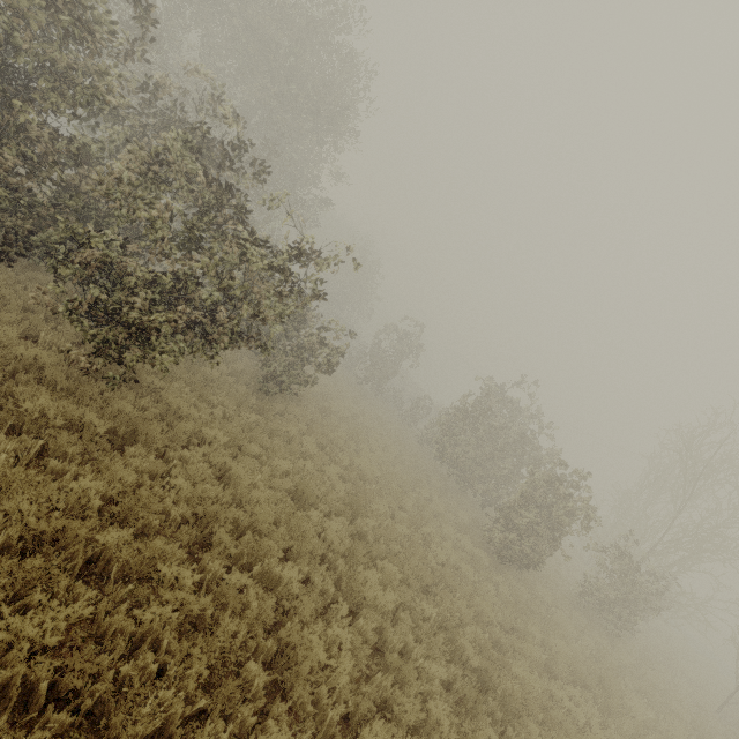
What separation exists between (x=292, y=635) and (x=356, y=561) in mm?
2855

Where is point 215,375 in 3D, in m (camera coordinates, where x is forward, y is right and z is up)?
(11.85, -4.94, -0.20)

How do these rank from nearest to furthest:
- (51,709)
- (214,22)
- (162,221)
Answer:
1. (51,709)
2. (162,221)
3. (214,22)

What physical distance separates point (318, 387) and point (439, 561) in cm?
1122

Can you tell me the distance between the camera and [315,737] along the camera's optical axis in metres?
4.61

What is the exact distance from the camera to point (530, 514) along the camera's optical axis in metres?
13.7

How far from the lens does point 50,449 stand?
18.4 ft

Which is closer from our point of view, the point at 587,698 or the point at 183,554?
the point at 183,554

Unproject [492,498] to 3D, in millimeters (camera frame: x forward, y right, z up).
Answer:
(19047, 6339, -6637)

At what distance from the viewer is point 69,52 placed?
7.60 m

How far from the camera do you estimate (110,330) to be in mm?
7230

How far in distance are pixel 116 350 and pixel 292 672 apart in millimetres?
6192

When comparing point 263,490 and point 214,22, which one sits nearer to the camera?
point 263,490

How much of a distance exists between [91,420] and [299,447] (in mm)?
5621

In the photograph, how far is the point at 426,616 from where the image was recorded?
7.86m

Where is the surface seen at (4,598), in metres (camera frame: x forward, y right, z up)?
(3.70, -3.66, -2.30)

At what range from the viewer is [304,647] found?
4.95 m

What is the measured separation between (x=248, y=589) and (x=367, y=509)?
5452 mm

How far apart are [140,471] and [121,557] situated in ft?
6.51

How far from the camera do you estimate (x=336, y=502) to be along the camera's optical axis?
31.2ft

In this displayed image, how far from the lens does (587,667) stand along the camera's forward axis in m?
11.2

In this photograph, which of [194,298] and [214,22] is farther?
[214,22]

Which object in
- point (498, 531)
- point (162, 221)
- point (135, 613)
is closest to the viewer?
point (135, 613)
